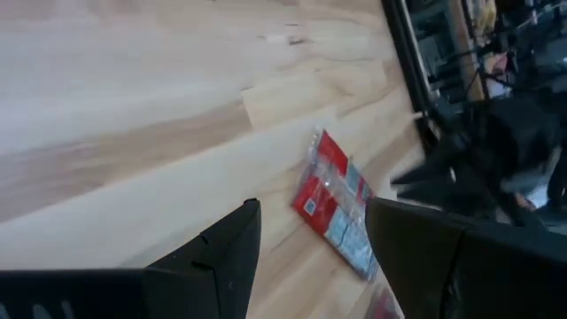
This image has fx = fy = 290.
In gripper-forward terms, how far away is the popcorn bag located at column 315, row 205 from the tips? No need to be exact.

Approximately 0.20 metres.

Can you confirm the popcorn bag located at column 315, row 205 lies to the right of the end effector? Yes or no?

Yes.

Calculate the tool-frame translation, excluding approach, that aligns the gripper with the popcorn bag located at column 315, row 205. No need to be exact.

0.02 metres right, 0.11 metres down.

